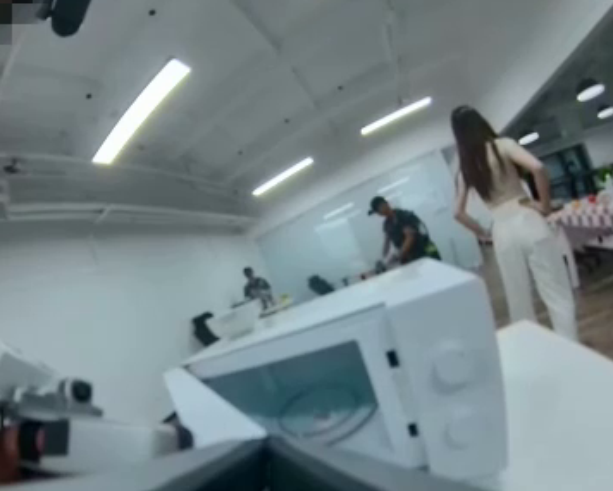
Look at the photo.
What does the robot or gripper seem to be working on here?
It seems to be doing something with a white microwave whose door is open.

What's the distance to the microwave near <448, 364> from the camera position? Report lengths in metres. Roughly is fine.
Roughly 0.2 metres.

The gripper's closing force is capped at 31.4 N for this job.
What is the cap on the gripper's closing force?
The closing force is capped at 31.4 N.

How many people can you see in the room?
Three people

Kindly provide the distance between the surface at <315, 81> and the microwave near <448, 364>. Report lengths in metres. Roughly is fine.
Roughly 4.7 metres.

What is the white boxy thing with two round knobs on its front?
A microwave

